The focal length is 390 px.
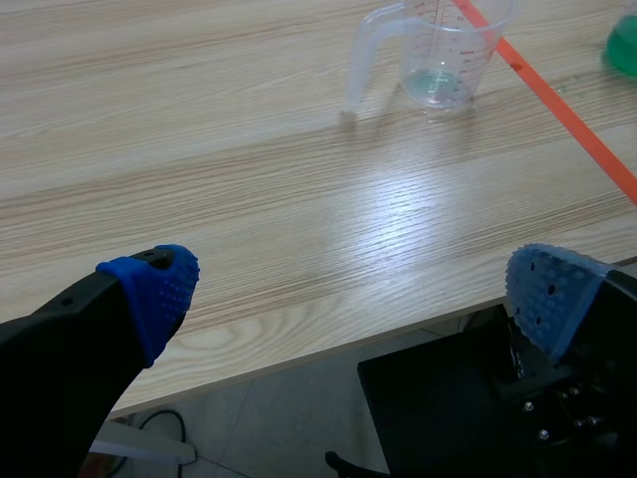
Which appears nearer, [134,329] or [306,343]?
[134,329]

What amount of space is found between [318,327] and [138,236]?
160mm

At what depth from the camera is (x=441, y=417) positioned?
436 millimetres

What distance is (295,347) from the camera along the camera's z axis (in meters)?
0.257

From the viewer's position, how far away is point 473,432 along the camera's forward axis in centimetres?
42.4

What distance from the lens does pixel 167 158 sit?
1.137ft

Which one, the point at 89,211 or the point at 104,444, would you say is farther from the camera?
the point at 104,444

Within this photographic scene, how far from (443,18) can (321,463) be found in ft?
2.633

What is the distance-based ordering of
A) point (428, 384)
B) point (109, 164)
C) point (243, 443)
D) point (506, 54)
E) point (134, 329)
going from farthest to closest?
point (243, 443) > point (428, 384) > point (506, 54) > point (109, 164) > point (134, 329)

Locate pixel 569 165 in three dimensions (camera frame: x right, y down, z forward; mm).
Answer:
(210, -68, 328)

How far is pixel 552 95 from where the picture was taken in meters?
0.373

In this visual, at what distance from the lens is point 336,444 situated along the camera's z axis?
820mm

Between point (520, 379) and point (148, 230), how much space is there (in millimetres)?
418

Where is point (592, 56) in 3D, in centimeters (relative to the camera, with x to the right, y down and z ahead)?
(28.1, -19.7, 40.1)

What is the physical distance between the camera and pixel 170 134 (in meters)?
0.361

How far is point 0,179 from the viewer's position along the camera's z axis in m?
0.341

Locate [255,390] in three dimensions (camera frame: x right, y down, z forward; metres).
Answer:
(-0.149, 0.325, 0.879)

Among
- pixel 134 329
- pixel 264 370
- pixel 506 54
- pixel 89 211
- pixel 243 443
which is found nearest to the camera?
pixel 134 329

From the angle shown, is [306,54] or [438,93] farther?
[306,54]

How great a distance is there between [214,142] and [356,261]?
0.175 meters

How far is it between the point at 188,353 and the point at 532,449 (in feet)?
1.215

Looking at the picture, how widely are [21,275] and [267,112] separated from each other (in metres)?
0.244

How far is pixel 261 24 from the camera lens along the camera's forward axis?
0.451 m
